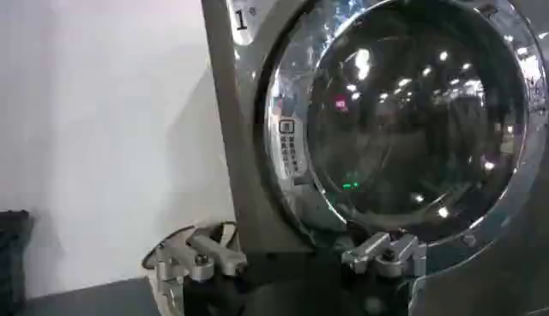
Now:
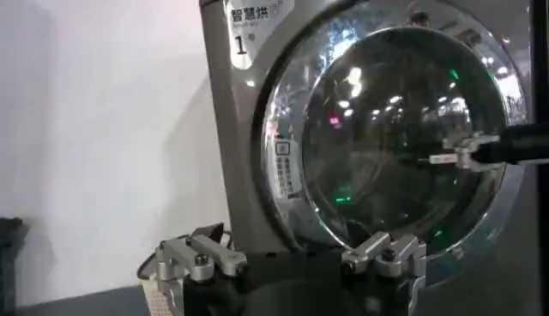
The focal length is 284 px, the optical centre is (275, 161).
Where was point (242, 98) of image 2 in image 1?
[243, 76]
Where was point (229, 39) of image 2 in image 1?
[229, 13]
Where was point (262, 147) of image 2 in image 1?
[265, 127]
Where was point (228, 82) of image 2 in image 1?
[229, 59]
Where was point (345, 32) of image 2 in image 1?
[351, 1]
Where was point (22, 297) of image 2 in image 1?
[31, 289]
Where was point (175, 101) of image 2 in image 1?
[177, 91]
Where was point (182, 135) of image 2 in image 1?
[185, 125]
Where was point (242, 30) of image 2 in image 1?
[242, 4]
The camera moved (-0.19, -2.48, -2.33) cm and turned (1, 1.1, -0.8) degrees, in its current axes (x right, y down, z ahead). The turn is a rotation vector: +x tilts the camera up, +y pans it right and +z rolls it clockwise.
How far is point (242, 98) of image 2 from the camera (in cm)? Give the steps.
Match in image 1: (243, 76)
Lens distortion: small
With the camera's turn undone = (243, 76) rotated by (-1, -1.1, 0.8) degrees = (239, 81)
Shift in y = 81 − 98 = -17 px
Pixels from centre = 81 − 161 = -80 px
Depth = (focal length × move down − pixels from centre × move ahead) ÷ shift = (284 × (-2.48) − (-80) × (-2.33)) ÷ (-17) = (-704.32 − 186.4) ÷ (-17) = -890.72 ÷ (-17) = 52.4 cm
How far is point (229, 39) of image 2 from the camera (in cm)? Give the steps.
Match in image 1: (229, 13)
Lens distortion: small
With the camera's turn undone = (229, 13) rotated by (-1, -1.1, 0.8) degrees = (226, 18)
Shift in y = 18 − 39 = -21 px
Pixels from centre = 18 − 161 = -143 px
Depth = (focal length × move down − pixels from centre × move ahead) ÷ shift = (284 × (-2.48) − (-143) × (-2.33)) ÷ (-21) = (-704.32 − 333.19) ÷ (-21) = -1037.51 ÷ (-21) = 49.4 cm
